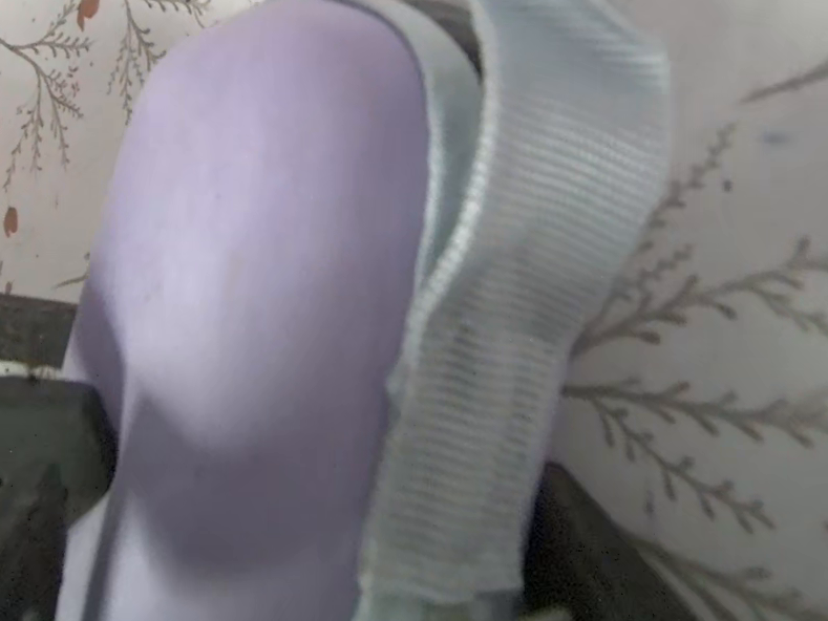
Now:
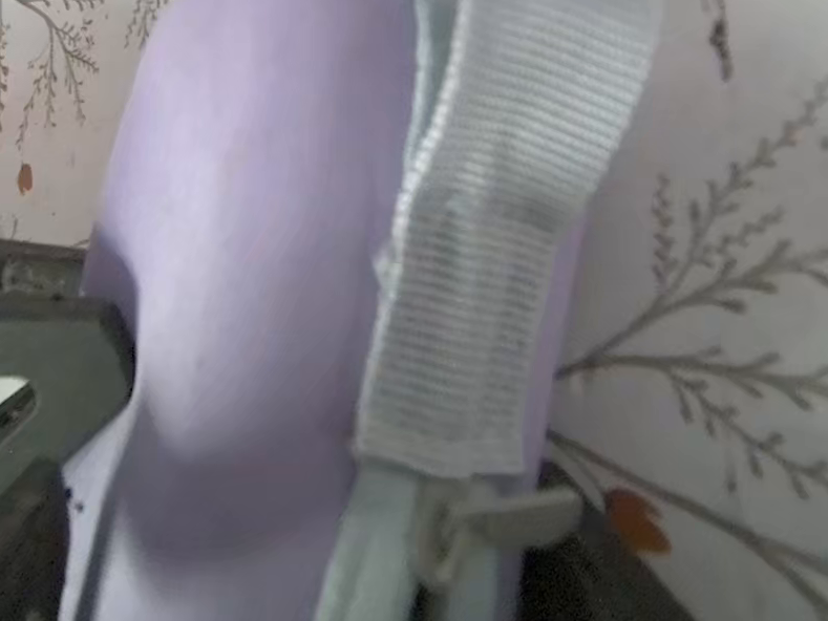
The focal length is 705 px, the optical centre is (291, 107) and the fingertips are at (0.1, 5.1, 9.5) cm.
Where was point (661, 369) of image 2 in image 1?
[588, 398]
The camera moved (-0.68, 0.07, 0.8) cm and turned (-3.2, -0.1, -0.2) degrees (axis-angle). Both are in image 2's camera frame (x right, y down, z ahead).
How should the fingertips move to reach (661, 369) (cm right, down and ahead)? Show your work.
In image 1: (588, 398)
Lens distortion: small
Without the rotation = (588, 398) rotated by (3.2, 0.1, 0.2) degrees = (582, 354)
Shift in x = 582 - 661 = -79 px
Pixels from centre = 582 - 291 = 291 px
Depth = (focal length * move right - pixels from centre * move ahead) / shift = (705 * (-0.68) - 291 * 0.8) / (-79) = (-479.4 - 232.8) / (-79) = -712.2 / (-79) = 9.0 cm
Right of the camera: about 4.7 cm
Down from the camera: about 3.1 cm
From the fingertips = (right, down, depth) - fingertips = (4.7, 3.1, 9.0) - (0.1, 5.1, 9.5) = (4.6, -2.0, -0.5) cm
Is that point where the fingertips would close? no
